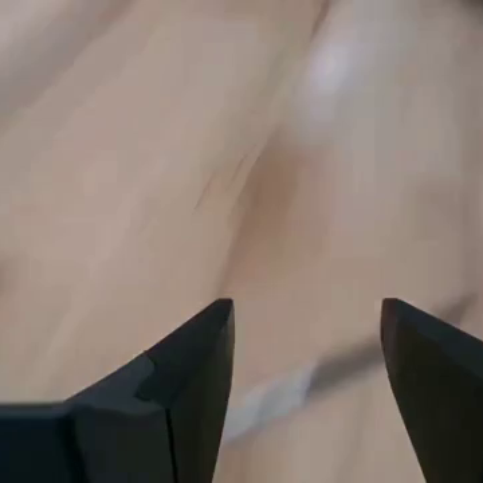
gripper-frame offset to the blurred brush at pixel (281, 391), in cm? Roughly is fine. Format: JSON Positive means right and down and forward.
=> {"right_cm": -1, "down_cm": 6, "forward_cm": 5}
